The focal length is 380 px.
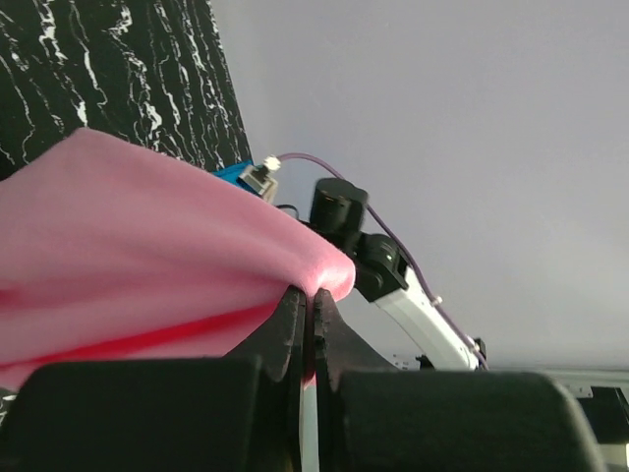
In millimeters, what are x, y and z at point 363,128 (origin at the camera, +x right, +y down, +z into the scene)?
(100, -237, 816)

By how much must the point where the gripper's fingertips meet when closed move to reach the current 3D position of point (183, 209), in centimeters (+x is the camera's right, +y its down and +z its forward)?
(-5.5, -3.2, 1.4)

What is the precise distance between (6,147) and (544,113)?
82.2 centimetres

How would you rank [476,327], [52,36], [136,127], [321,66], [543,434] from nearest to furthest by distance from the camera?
[543,434], [52,36], [136,127], [321,66], [476,327]

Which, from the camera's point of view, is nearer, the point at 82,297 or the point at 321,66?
the point at 82,297

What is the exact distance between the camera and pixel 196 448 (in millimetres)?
29

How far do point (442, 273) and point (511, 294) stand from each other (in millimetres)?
152

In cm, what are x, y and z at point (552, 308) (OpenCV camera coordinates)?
(51.1, 14.8, 81.9)

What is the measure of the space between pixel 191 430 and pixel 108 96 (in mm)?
614

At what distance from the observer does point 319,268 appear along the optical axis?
14.1 cm

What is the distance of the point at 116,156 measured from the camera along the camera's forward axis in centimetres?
17.0

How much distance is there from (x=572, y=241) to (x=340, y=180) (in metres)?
0.557

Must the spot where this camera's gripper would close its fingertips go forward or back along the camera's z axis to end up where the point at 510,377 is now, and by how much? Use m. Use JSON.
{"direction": "back", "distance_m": 0.116}

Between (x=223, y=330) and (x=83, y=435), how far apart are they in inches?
5.07

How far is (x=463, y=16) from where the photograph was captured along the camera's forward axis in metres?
0.692

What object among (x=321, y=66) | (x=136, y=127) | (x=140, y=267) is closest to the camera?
(x=140, y=267)

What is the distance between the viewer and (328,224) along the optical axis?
0.463m

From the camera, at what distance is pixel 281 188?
0.913 meters

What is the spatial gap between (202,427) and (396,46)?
831mm

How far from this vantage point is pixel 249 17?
0.819 meters

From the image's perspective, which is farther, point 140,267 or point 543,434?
point 140,267

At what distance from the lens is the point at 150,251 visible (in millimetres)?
156

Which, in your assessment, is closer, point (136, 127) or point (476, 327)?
point (136, 127)

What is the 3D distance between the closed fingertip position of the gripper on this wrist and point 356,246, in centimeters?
33.9

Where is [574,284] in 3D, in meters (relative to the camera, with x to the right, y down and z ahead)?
(0.537, 0.094, 0.787)

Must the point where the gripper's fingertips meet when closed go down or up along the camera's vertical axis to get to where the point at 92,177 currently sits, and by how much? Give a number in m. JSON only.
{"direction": "up", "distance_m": 0.047}

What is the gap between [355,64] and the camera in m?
0.780
